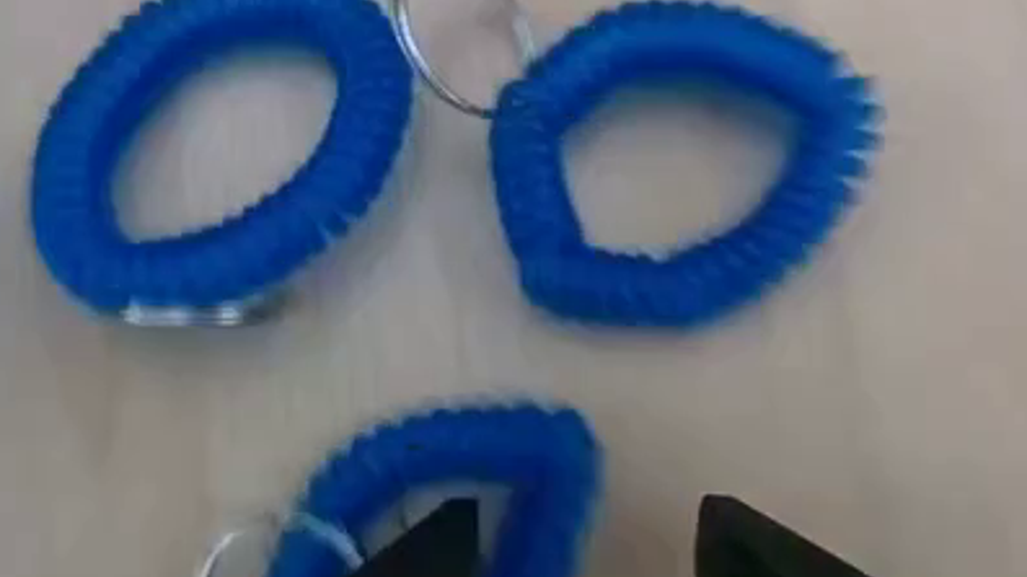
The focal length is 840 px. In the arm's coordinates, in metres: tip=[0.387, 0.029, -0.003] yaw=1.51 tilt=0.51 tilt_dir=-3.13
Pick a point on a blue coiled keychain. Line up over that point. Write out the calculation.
Blue coiled keychain: at (676, 40)
Where the gripper would land: (597, 532)
Offset right in the image ~ 0.011 m
Offset up in the image ~ 0.064 m
Image right, in the arm's axes = (cos(yaw), sin(yaw)) = (cos(1.51), sin(1.51)) = (0.061, 0.998)
Image up, in the arm's axes = (-sin(yaw), cos(yaw)) = (-0.998, 0.061)
Move = offset right * image right + offset up * image up = 0.011 * (0.061, 0.998) + 0.064 * (-0.998, 0.061) = (-0.063, 0.015) m
Target = tip + move = (0.387, 0.029) + (-0.063, 0.015) = (0.324, 0.044) m
Length of the move = sqrt((-0.063)**2 + 0.015**2) = 0.065 m
Lined up before the move (within 0.02 m)? 0.065 >= 0.02, so no
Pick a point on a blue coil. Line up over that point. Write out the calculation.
Blue coil: at (296, 6)
Where the gripper would land: (597, 532)
Offset right in the image ~ -0.040 m
Offset up in the image ~ 0.070 m
Image right, in the arm's axes = (cos(yaw), sin(yaw)) = (cos(1.51), sin(1.51)) = (0.061, 0.998)
Image up, in the arm's axes = (-sin(yaw), cos(yaw)) = (-0.998, 0.061)
Move = offset right * image right + offset up * image up = -0.040 * (0.061, 0.998) + 0.070 * (-0.998, 0.061) = (-0.072, -0.036) m
Target = tip + move = (0.387, 0.029) + (-0.072, -0.036) = (0.315, -0.007) m
Length of the move = sqrt((-0.072)**2 + (-0.036)**2) = 0.080 m
Lined up before the move (within 0.02 m)? 0.080 >= 0.02, so no
